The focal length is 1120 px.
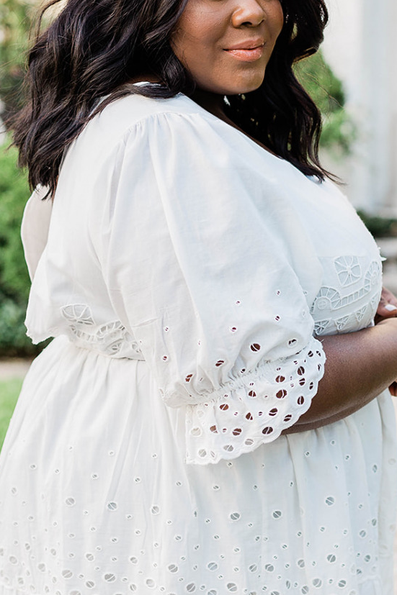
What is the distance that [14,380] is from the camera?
6.68 meters

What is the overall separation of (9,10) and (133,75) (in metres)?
9.46

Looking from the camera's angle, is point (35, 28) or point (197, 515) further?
point (35, 28)

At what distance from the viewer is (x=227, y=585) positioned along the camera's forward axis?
1.57 meters

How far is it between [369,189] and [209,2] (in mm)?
9136

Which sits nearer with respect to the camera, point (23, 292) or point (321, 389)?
point (321, 389)

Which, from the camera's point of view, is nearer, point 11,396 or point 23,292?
point 11,396

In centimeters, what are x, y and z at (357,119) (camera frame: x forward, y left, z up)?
(1024, -146, 163)

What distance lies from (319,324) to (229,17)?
0.45 meters

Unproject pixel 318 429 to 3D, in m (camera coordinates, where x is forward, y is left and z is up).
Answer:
(1.65, -0.18, -0.19)

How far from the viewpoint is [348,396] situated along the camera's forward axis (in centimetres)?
158

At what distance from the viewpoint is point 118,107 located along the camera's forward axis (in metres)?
1.54

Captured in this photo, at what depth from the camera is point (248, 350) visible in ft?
4.76

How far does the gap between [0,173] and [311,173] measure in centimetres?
599

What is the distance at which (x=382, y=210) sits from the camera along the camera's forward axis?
35.3 feet

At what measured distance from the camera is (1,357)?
300 inches

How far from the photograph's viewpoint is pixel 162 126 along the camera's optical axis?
1474mm

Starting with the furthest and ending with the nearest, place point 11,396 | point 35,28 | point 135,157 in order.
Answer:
1. point 11,396
2. point 35,28
3. point 135,157

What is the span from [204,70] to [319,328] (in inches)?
16.0

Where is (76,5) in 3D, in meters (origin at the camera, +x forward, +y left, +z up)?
(1.63, 0.17, 0.42)

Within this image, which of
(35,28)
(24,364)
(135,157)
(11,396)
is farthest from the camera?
(24,364)

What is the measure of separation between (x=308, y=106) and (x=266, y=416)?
0.73m

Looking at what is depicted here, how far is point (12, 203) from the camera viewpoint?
747 centimetres
